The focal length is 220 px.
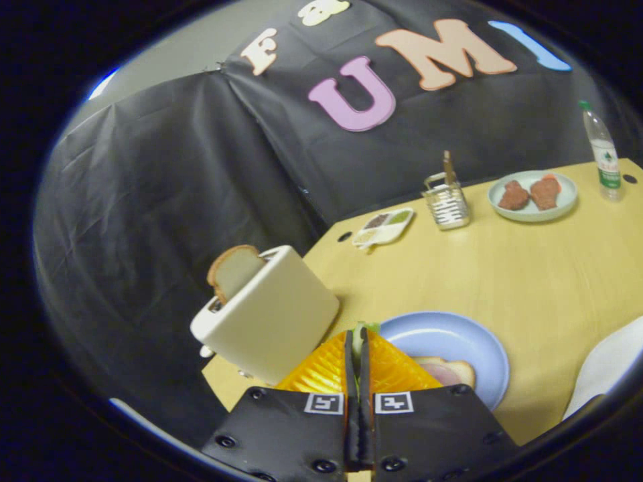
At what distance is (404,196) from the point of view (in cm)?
75.7

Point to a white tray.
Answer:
(609, 365)

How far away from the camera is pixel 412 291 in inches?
12.48

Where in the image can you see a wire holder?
[446,201]

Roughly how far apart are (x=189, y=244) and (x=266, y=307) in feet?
1.949

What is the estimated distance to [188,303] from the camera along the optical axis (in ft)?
2.109

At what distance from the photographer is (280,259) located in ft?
1.046

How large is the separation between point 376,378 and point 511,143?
0.734 m

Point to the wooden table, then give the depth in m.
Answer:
(528,268), 0.195 m

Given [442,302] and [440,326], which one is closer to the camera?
[440,326]

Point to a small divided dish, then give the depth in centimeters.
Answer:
[384, 227], 54.2 centimeters

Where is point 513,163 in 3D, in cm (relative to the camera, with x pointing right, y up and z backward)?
(55.8, 28.7, -42.9)

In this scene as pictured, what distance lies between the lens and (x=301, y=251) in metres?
0.976

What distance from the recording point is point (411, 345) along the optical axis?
0.699 ft

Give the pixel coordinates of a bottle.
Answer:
(603, 154)

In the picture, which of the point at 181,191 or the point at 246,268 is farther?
the point at 181,191

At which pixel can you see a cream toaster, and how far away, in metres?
(267, 314), 0.277 metres

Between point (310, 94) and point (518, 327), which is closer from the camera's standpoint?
point (518, 327)

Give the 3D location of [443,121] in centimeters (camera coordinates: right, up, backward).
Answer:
(34.7, 43.1, -49.9)

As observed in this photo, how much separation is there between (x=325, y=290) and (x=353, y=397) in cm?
29.5

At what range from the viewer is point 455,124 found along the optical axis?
48.2 centimetres

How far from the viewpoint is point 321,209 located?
1.030 metres

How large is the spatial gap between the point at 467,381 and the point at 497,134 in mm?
700
